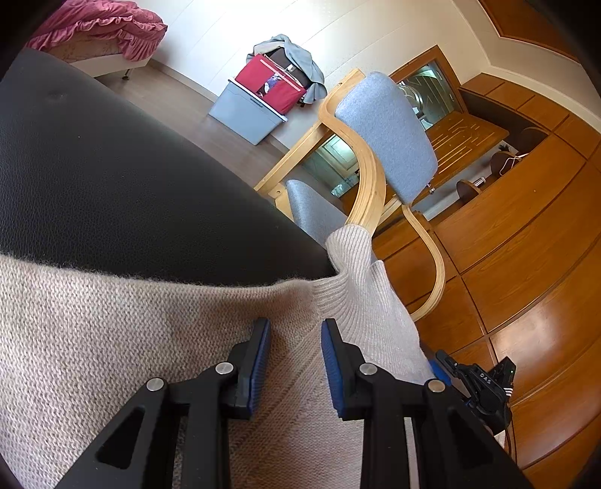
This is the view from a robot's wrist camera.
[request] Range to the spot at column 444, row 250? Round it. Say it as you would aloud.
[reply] four feet
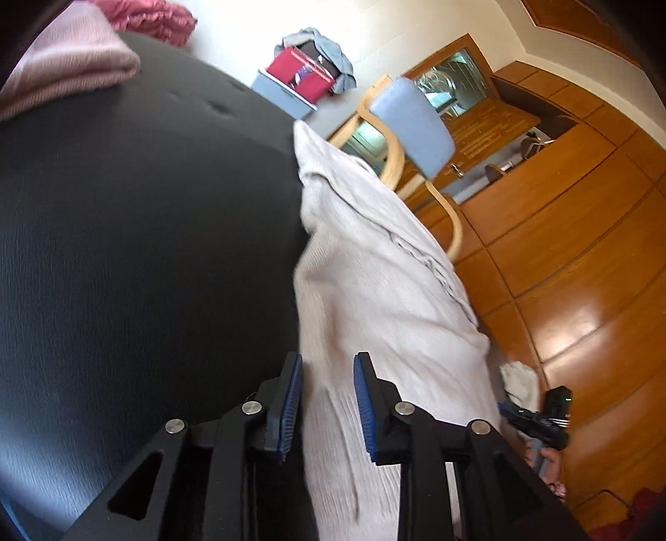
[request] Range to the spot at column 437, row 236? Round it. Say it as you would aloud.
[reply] five feet
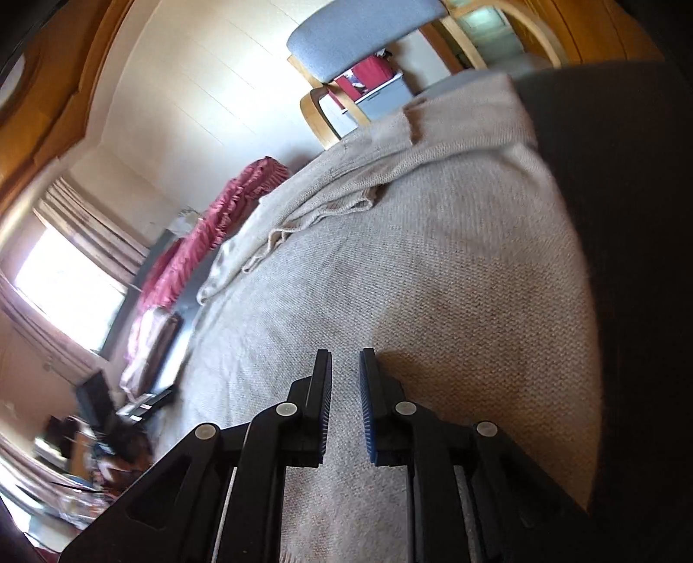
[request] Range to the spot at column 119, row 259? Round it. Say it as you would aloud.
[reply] eight feet
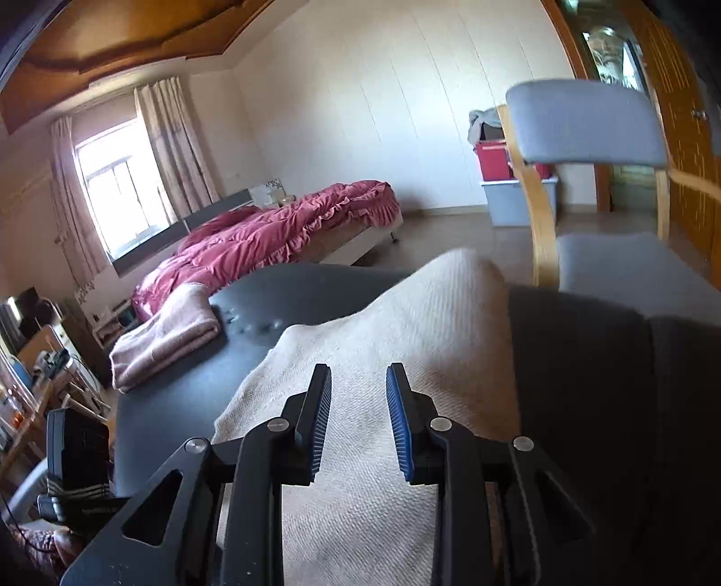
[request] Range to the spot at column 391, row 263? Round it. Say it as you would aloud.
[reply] six feet
